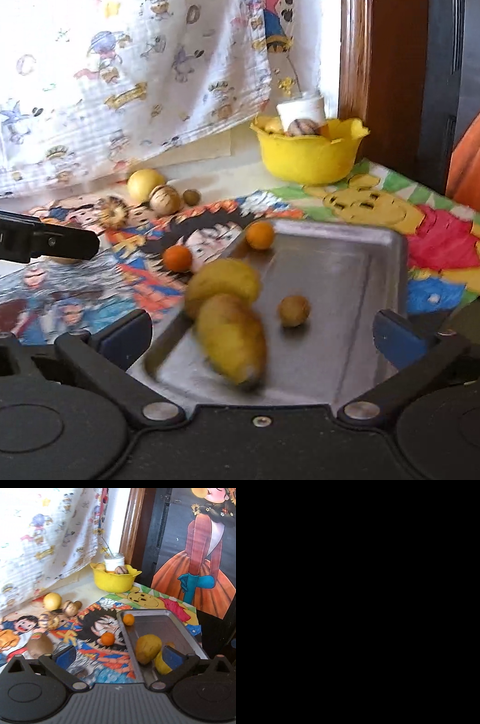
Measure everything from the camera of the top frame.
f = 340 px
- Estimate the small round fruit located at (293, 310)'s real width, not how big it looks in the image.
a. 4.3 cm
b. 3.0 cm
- b
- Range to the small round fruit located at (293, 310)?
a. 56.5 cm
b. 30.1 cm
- b
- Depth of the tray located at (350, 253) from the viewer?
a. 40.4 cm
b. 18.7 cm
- a
